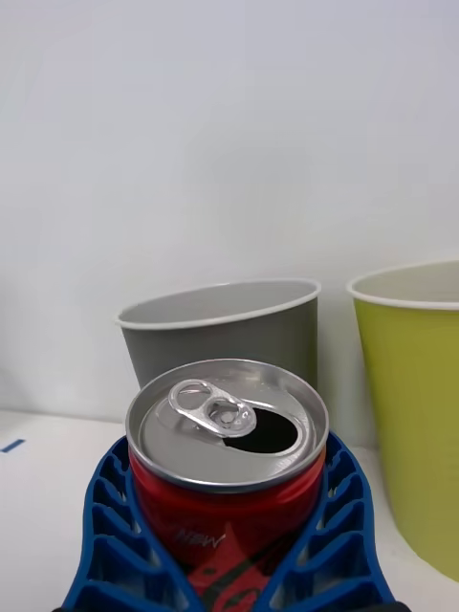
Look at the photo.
From this vantage point, how far off is the spot at x=160, y=242?
A. 28.2 centimetres B. 50.4 centimetres C. 8.8 centimetres D. 15.7 centimetres
Answer: B
Say which is nearer to the lens: the spot at x=23, y=244 or the spot at x=214, y=57.
A. the spot at x=23, y=244 B. the spot at x=214, y=57
Answer: B
Tell me the distance from the viewpoint to the spot at x=69, y=366.
A. 244.6 centimetres B. 478.8 centimetres C. 125.0 centimetres D. 63.9 centimetres
Answer: D
